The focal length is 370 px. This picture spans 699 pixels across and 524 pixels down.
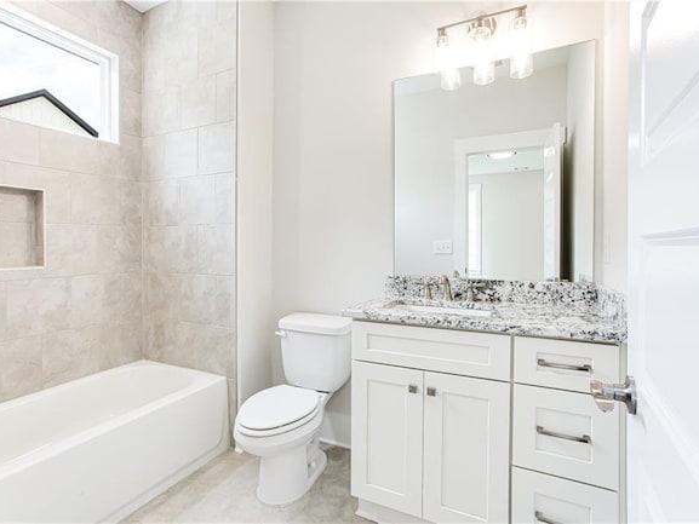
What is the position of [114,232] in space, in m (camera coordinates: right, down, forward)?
(-1.49, -0.18, 2.35)

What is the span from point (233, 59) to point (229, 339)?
1.65 m

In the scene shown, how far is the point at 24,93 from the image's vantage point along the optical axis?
2.00 metres

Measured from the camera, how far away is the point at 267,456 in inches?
67.4

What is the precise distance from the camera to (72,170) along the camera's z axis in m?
2.10

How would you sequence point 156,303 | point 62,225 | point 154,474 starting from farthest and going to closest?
point 156,303, point 62,225, point 154,474

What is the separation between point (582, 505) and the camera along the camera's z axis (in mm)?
1218

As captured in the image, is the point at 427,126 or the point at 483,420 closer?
the point at 483,420

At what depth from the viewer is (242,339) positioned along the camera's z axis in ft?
7.31

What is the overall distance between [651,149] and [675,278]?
0.22 metres

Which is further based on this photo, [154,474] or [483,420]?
[154,474]

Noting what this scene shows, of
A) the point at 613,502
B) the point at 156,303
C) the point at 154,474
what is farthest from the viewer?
the point at 156,303

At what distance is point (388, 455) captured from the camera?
60.3 inches

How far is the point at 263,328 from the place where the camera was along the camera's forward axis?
2.39 meters

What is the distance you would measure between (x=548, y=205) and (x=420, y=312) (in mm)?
803

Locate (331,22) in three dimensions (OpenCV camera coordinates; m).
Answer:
(-0.11, -1.40, 2.19)

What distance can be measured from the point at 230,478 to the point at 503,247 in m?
1.81

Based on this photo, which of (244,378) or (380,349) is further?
(244,378)

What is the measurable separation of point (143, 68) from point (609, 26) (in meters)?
2.65

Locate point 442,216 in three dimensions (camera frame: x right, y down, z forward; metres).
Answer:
(0.48, -0.24, 1.96)

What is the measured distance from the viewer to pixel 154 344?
98.6 inches

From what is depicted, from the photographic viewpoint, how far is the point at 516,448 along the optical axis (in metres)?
1.31

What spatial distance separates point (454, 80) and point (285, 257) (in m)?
1.38
